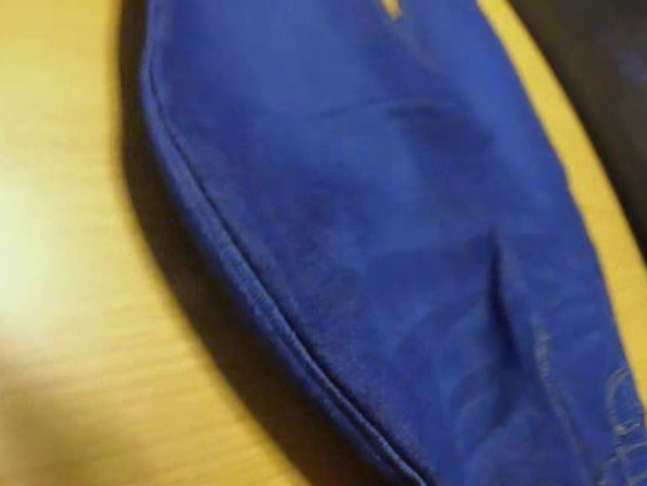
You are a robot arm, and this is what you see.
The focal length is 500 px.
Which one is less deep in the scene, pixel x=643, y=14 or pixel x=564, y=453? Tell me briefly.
Pixel x=564, y=453.

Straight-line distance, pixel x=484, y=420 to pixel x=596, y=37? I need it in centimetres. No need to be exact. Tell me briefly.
Around 72 centimetres.

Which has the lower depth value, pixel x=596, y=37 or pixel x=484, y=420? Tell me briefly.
Going with pixel x=484, y=420.

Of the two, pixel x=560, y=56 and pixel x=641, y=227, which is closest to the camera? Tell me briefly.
Pixel x=641, y=227 sits closer.

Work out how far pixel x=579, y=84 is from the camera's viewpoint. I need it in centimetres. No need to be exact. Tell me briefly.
Approximately 64 centimetres.

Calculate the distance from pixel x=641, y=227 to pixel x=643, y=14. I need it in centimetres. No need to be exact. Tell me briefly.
Around 39 centimetres, point to point.

